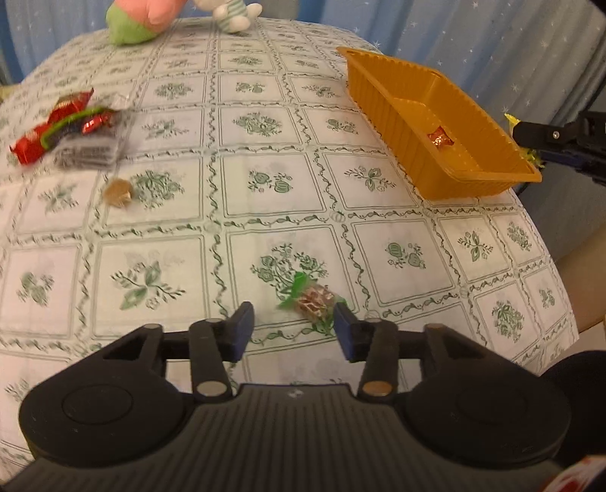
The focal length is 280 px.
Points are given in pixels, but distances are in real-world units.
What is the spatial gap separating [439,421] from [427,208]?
0.838 ft

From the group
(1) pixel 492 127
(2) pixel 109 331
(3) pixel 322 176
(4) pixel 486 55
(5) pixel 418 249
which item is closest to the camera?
(2) pixel 109 331

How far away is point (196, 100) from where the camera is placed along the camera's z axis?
29.7 centimetres

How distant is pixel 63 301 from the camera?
0.148 m

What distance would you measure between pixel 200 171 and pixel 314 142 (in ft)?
0.405

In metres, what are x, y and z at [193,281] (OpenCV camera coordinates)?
(-0.069, 0.028, 0.181)

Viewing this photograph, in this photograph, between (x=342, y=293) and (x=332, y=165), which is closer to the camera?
(x=342, y=293)

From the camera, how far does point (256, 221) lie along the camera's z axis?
21.8 centimetres

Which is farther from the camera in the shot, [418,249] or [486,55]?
[486,55]

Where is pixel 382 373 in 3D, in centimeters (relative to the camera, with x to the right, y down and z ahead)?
(2.3, 3.5, 6.6)

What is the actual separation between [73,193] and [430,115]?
0.500 m

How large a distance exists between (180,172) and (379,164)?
201 mm

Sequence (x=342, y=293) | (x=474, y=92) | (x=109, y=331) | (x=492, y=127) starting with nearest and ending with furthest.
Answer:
1. (x=109, y=331)
2. (x=342, y=293)
3. (x=492, y=127)
4. (x=474, y=92)

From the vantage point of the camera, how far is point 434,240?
0.246 meters

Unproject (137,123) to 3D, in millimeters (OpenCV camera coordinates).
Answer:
(-174, -128, 259)

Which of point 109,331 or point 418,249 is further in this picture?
point 418,249

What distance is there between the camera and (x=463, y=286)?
22.3 cm

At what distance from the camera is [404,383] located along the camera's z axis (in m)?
0.164

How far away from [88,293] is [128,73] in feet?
1.123

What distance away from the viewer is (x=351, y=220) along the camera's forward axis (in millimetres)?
237

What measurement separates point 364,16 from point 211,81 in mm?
645

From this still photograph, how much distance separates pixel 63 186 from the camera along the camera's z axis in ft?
0.644

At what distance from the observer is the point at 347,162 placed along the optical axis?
10.94 inches
